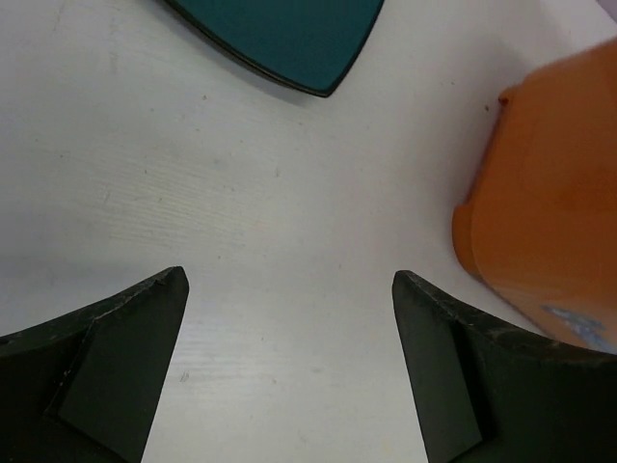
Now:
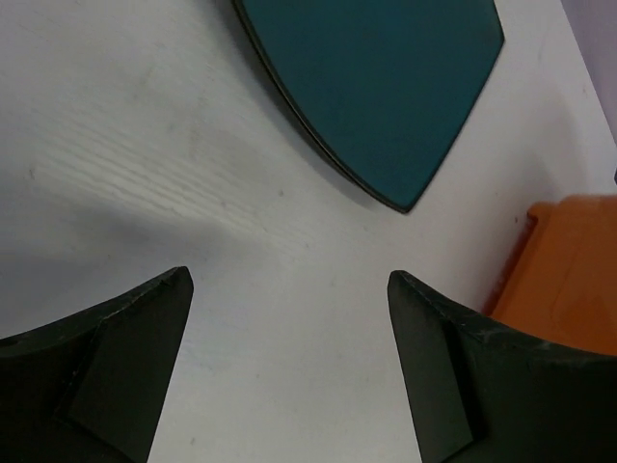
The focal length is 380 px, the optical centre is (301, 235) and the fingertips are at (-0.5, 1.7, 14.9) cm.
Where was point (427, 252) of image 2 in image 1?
[379, 142]
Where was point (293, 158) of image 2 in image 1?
[210, 67]
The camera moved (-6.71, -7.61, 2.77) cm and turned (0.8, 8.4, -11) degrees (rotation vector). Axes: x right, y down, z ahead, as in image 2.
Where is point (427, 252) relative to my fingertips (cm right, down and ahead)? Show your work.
In image 1: (379, 142)
Lens distortion: small
Corrected for the turn = (379, 142) rotated by (-0.8, -8.4, 11) degrees = (338, 160)
Shift in y = 160 - 252 = -92 px
Pixels from centre = 160 - 235 = -75 px
Depth = (focal length * move down - pixels from centre * move ahead) / shift = (380 * (-7.61) - (-75) * 2.77) / (-92) = (-2891.8 - (-207.75)) / (-92) = -2684.05 / (-92) = 29.2 cm
Right of the camera = (x - centre x) * depth / focal length = (427 - 301) * 29.2 / 380 = 9.7 cm
Down from the camera = (y - centre y) * depth / focal length = (252 - 235) * 29.2 / 380 = 1.3 cm
Offset = (right, down, depth) - fingertips = (9.7, 1.3, 29.2) - (-0.5, 1.7, 14.9) = (10.2, -0.4, 14.3) cm
Between the fingers? no
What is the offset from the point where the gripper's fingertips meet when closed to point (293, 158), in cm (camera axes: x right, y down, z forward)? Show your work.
In image 1: (210, 67)
Lens distortion: small
Corrected for the turn = (210, 67) rotated by (-0.8, -8.4, 11) degrees = (185, 46)
Shift in y = 46 - 158 = -112 px
Pixels from centre = 46 - 235 = -189 px
Depth = (focal length * move down - pixels from centre * move ahead) / shift = (380 * (-7.61) - (-189) * 2.77) / (-112) = (-2891.8 - (-523.53)) / (-112) = -2368.27 / (-112) = 21.1 cm
Right of the camera = (x - centre x) * depth / focal length = (293 - 301) * 21.1 / 380 = -0.4 cm
Down from the camera = (y - centre y) * depth / focal length = (158 - 235) * 21.1 / 380 = -4.3 cm
Offset = (right, down, depth) - fingertips = (-0.4, -4.3, 21.1) - (-0.5, 1.7, 14.9) = (0.1, -6.0, 6.2) cm
Between the fingers? no
